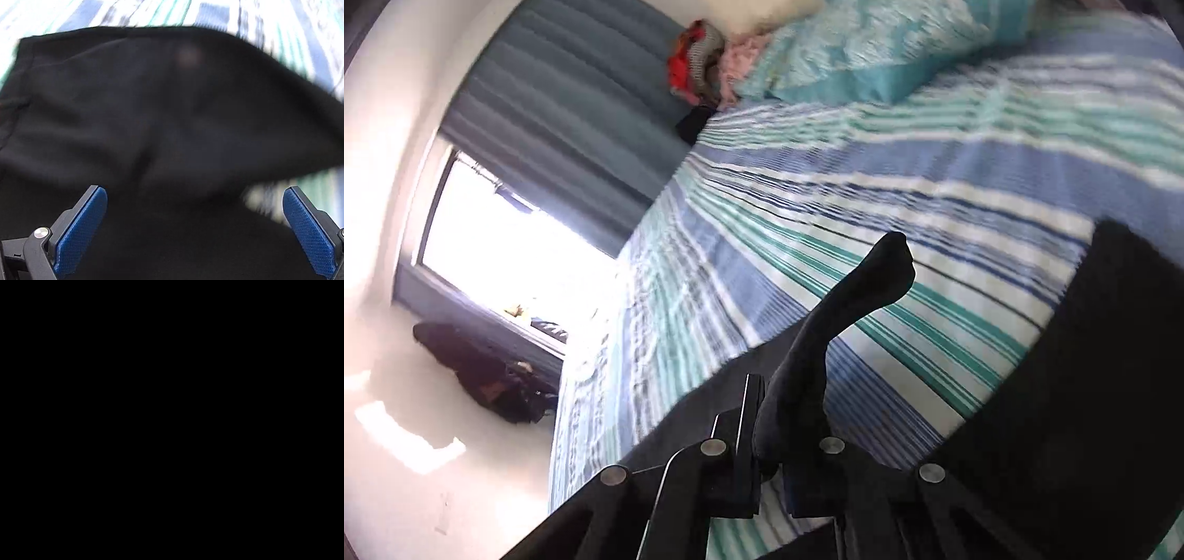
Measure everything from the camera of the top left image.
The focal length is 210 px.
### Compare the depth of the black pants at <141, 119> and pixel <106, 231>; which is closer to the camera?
Pixel <106, 231>, by the look of it.

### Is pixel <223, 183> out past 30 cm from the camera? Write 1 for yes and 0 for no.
0

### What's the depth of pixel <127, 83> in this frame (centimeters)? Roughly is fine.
19 cm.

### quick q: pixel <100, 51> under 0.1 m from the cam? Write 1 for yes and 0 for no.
0

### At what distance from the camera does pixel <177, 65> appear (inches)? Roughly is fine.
The camera is 8 in from pixel <177, 65>.

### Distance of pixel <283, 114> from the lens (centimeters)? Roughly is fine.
It's roughly 20 cm from the lens.

